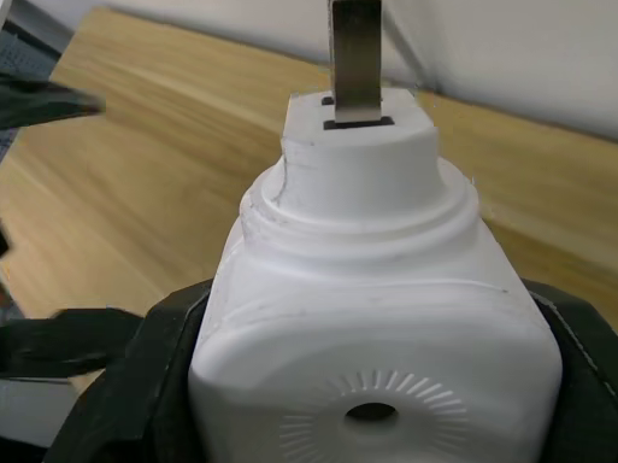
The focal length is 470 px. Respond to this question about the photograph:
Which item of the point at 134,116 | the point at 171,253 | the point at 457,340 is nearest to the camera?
the point at 457,340

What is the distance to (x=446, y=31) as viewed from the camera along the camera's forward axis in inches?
8.82

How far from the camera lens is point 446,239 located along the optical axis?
0.219 feet

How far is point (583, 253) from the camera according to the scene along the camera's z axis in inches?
7.55

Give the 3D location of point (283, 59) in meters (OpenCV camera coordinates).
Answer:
(-0.017, -0.119, 0.329)

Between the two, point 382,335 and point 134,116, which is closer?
point 382,335

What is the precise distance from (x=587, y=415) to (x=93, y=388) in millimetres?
68

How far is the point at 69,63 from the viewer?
530 millimetres

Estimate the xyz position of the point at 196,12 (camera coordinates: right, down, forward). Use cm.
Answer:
(-9.2, -17.9, 38.8)

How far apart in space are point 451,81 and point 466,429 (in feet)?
0.76

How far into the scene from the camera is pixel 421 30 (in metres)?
0.23

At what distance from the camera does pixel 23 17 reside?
849mm

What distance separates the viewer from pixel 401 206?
6.6 cm

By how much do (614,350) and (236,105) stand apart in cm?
31.0

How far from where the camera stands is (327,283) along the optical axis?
64mm

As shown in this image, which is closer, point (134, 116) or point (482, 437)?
point (482, 437)

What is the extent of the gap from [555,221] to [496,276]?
0.16 m

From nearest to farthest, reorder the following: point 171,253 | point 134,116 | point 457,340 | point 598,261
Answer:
point 457,340 < point 598,261 < point 171,253 < point 134,116

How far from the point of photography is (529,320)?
0.208 feet

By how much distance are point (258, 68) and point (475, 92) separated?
0.16 m

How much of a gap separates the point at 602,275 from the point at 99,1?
0.55 m

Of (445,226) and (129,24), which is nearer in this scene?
(445,226)

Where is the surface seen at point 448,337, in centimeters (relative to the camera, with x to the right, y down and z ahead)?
(1.8, 1.4, 6.1)
